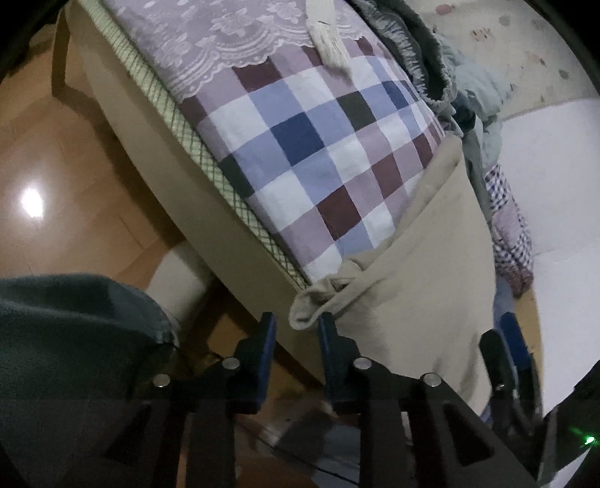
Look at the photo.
Range to the spot at column 163, row 111? Tell me briefly. 9.2 cm, roughly.
Pick the nearer of the spot at column 405, row 208 and the spot at column 219, row 140. Tell me briefly. It's the spot at column 219, row 140.
Estimate how far the spot at column 397, row 151 lies from the spot at column 219, row 140 in the physical scene. Tell me briefly. The distance is about 11.5 cm.
Need depth of the spot at column 327, row 204 from the camera. Tell me briefly. About 12.6 cm.
Is the spot at column 393, row 318 out past 20 cm from the camera? Answer yes or no. no
What distance is the spot at column 112, row 208 from the camera at? Tell me briefly. Roughly 36.0 cm.
